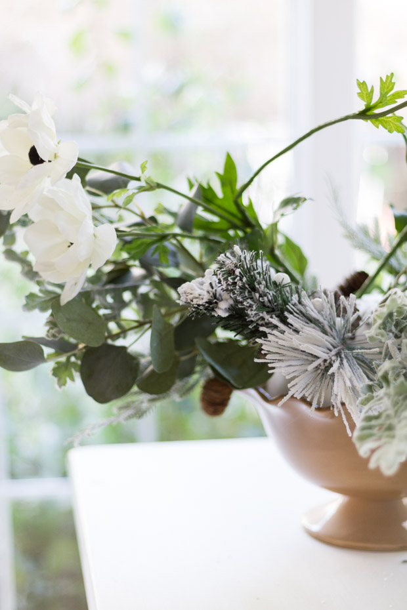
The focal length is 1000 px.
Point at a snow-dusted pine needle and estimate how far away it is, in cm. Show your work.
Pixel: (320, 351)
Opposite edges: (291, 301), (357, 419)
Size in the image = √((357 − 291)² + (419 − 301)²) = 135 px
Real size ≈ 10.3 cm
Distance from the camera = focal length × real size ÷ size in the image = 1000 × 10.3 ÷ 135 = 76.3 cm
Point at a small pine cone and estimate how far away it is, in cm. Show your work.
Pixel: (215, 396)
Opposite edges: (211, 414), (219, 379)
Size in the image = √((219 − 211)² + (414 − 379)²) = 36 px
Real size ≈ 3.5 cm
Distance from the camera = focal length × real size ÷ size in the image = 1000 × 3.5 ÷ 36 = 97.2 cm
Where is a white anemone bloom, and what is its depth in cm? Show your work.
Pixel: (67, 236)
Opposite edges: (61, 181), (73, 298)
Size in the image = √((73 − 61)² + (298 − 181)²) = 118 px
Real size ≈ 9.1 cm
Distance from the camera = focal length × real size ÷ size in the image = 1000 × 9.1 ÷ 118 = 77.1 cm
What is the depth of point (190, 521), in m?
1.047
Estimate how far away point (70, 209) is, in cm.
77.0
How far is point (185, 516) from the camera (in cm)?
106.1
